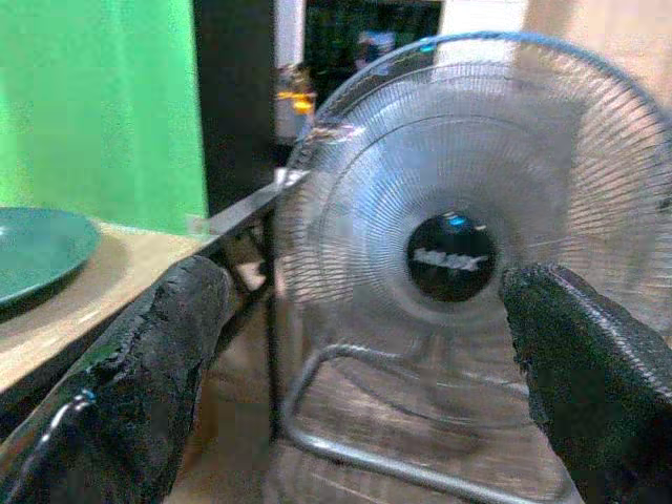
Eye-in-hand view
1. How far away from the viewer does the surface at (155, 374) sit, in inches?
~2.7 in
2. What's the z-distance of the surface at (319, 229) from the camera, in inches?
~18.0 in
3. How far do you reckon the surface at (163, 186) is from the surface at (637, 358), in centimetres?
~46.7 cm
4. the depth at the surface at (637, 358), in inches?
~2.4 in
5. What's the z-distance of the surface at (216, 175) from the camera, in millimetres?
~479 mm
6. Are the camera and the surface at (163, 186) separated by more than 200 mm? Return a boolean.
true
